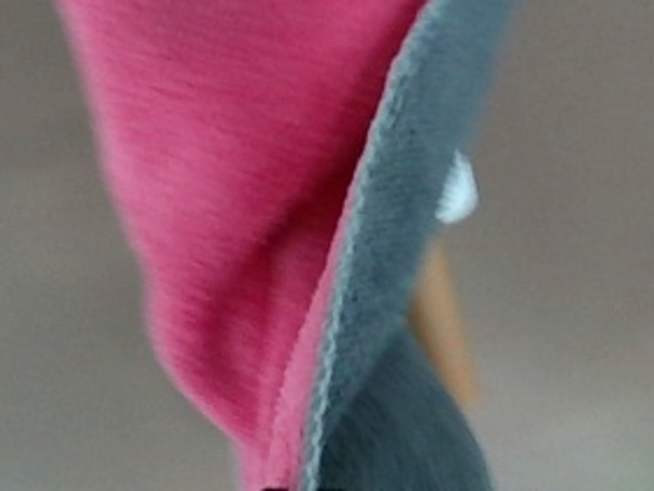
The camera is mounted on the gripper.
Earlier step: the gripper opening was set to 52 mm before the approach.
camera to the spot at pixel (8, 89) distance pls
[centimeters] 30.2 cm.
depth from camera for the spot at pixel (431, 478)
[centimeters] 19.0 cm.
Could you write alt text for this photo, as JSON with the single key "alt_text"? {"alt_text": "Blurry close-up of pink and blue-grey fabric against a plain greyish-brown background"}
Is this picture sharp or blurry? Fairly blurry
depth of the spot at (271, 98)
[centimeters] 17.2 cm.
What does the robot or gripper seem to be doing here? It seems to be handling or moving some soft fabric.
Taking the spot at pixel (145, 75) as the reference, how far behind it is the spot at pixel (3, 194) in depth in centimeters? 15.8 cm.
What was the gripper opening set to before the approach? The gripper opening was set to 52 mm.
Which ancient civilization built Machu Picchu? The Inca
